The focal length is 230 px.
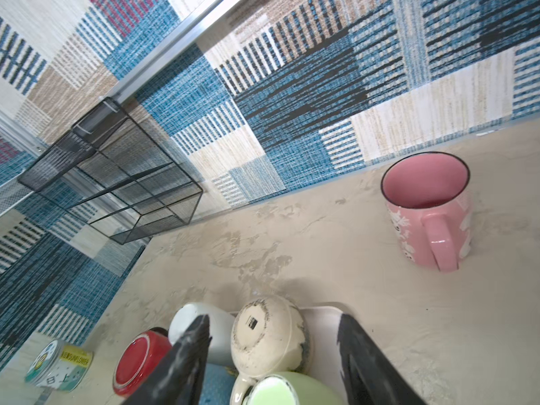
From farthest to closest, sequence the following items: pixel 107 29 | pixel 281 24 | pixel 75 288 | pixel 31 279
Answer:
1. pixel 75 288
2. pixel 31 279
3. pixel 107 29
4. pixel 281 24

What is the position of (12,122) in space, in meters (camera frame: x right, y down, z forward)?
(-0.739, -0.215, 0.665)

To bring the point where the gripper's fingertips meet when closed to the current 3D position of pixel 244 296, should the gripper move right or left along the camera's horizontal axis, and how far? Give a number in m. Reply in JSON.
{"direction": "left", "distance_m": 0.052}

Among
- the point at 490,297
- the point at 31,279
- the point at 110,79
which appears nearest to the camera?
the point at 490,297

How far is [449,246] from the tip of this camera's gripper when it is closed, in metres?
0.211

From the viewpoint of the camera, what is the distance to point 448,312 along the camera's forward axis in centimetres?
26.4

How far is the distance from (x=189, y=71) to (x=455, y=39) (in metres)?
0.480

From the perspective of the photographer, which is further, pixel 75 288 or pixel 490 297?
pixel 75 288

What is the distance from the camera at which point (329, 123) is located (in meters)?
0.488

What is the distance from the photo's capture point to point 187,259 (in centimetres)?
65.1

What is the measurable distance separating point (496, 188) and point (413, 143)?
0.180 m

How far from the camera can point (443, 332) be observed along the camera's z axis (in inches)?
10.03

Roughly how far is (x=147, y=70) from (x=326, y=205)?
444 millimetres

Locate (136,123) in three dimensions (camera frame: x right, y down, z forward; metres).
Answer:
(-0.314, -0.174, 0.542)

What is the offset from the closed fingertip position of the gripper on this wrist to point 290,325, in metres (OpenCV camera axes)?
(0.023, 0.089, 0.181)

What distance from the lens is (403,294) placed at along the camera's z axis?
0.301m

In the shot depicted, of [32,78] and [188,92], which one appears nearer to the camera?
[188,92]

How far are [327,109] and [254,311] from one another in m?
0.385

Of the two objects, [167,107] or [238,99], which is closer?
[238,99]

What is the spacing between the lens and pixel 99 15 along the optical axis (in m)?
0.434

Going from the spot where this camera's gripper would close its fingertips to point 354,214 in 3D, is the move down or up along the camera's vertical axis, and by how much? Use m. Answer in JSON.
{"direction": "up", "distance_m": 0.029}

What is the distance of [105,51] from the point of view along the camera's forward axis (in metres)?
0.478

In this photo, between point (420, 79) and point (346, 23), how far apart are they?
0.161 m

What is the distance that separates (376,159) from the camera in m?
0.515

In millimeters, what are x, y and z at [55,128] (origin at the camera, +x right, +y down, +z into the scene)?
(-605, -194, 652)

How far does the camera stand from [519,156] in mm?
335

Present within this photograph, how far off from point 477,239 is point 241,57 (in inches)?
18.73
